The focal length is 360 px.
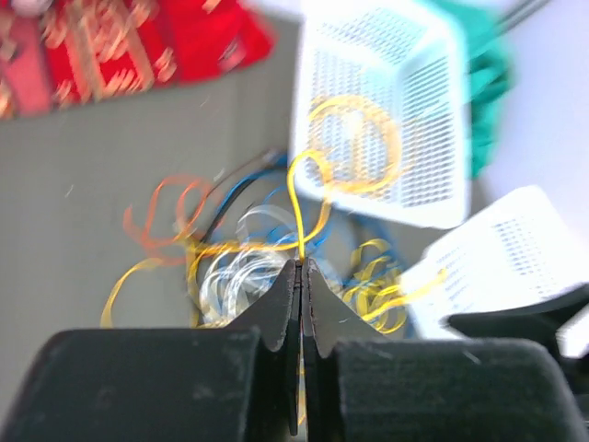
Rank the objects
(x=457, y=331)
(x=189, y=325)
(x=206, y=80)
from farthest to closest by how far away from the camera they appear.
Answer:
(x=206, y=80), (x=189, y=325), (x=457, y=331)

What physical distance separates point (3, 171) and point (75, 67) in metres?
0.128

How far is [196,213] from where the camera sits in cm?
44.3

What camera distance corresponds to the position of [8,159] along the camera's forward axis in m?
0.363

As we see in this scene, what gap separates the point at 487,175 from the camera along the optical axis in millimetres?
796

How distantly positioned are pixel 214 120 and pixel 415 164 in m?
0.320

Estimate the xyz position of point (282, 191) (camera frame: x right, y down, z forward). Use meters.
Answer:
(-0.024, -0.042, 0.512)

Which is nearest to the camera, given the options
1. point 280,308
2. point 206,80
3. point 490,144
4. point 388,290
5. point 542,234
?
point 280,308

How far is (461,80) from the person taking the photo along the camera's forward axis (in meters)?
0.559

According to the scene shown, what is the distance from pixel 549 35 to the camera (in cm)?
69.6

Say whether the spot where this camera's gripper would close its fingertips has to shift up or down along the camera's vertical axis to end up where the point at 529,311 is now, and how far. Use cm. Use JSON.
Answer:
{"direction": "down", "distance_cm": 5.8}

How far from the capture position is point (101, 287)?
1.222 ft

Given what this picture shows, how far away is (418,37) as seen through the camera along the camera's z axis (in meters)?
0.592

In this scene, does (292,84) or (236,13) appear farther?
(292,84)

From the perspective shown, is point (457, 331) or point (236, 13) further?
point (236, 13)

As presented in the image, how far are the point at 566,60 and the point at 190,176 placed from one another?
72.2 cm

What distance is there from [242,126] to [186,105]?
0.080 meters

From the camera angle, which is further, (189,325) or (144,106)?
(144,106)

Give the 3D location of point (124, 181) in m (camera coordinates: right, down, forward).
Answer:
(-0.201, -0.046, 0.412)

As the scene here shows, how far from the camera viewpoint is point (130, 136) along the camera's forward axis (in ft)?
1.410

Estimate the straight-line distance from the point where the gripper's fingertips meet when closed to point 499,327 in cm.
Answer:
25.3

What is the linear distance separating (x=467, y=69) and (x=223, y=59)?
43.7 centimetres

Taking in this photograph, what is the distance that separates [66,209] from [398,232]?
471 mm

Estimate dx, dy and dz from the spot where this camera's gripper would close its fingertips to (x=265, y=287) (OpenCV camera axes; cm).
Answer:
(-4.4, 6.4, 30.5)

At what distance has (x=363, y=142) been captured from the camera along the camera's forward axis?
587 mm

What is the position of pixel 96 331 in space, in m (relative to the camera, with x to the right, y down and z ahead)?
(-0.020, 0.011, 0.035)

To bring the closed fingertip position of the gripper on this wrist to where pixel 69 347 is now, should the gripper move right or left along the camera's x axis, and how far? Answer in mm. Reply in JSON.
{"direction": "left", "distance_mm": 23}
